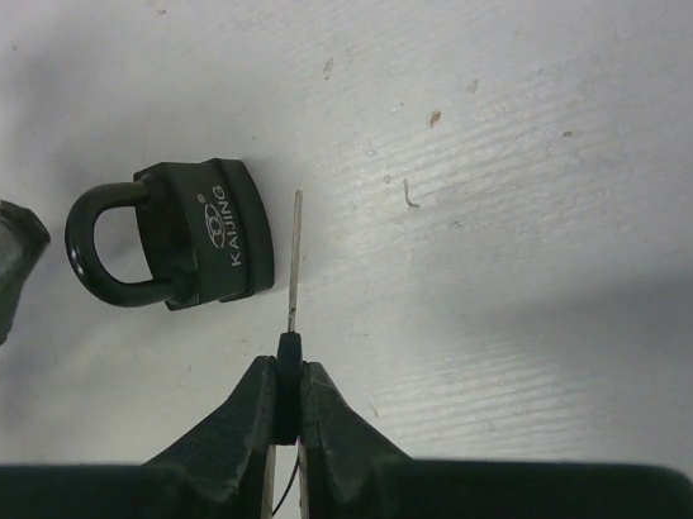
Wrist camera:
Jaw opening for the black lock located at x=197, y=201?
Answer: 52 millimetres
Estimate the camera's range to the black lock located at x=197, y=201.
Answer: 203 millimetres
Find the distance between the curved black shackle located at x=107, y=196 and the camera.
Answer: 180 millimetres
